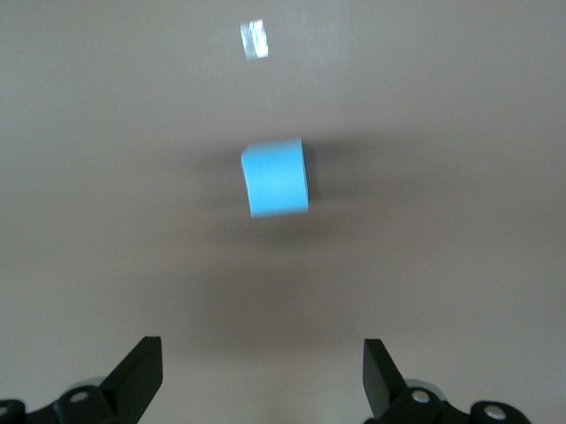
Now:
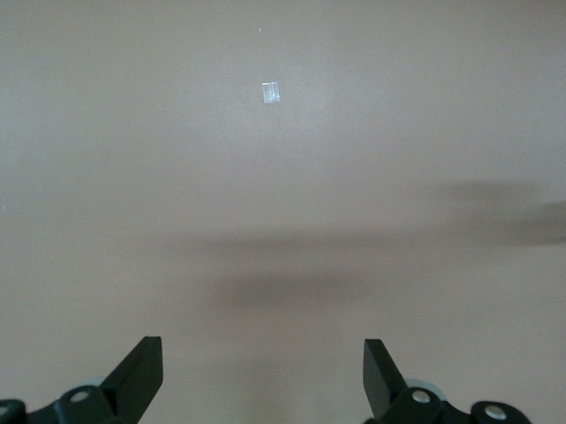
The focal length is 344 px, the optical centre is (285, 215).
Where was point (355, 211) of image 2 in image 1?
[385, 206]
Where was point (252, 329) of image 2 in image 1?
[257, 347]
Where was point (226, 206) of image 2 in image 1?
[209, 208]
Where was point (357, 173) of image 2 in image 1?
[388, 154]
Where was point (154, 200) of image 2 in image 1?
[113, 206]
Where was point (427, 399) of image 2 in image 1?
on the gripper
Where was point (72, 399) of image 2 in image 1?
on the gripper
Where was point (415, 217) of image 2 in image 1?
[467, 210]
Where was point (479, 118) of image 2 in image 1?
out of view
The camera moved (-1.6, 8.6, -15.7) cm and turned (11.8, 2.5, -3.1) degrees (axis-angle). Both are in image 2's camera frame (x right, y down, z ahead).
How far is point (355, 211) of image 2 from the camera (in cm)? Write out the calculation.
Same point in image 1: (385, 206)
Lens distortion: small
Corrected for the turn = (385, 206) rotated by (-11.8, -2.5, 3.1) degrees = (369, 282)
Parallax in y = 282 - 211 = 71 px
Pixels from centre = 282 - 215 = 67 px
Depth = (focal length · move down - pixels from centre · move ahead) / parallax = (344 · 8.6 - 67 · (-15.7)) / 71 = (2958.4 - (-1051.9)) / 71 = 4010.3 / 71 = 56.5 cm
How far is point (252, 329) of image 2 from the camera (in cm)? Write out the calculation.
Same point in image 1: (257, 347)
Lens distortion: small
Corrected for the turn = (257, 347) rotated by (-11.8, -2.5, 3.1) degrees = (228, 435)
Parallax in y = 435 - 329 = 106 px
Pixels from centre = 435 - 215 = 220 px
Depth = (focal length · move down - pixels from centre · move ahead) / parallax = (344 · 8.6 - 220 · (-15.7)) / 106 = (2958.4 - (-3454)) / 106 = 6412.4 / 106 = 60.5 cm
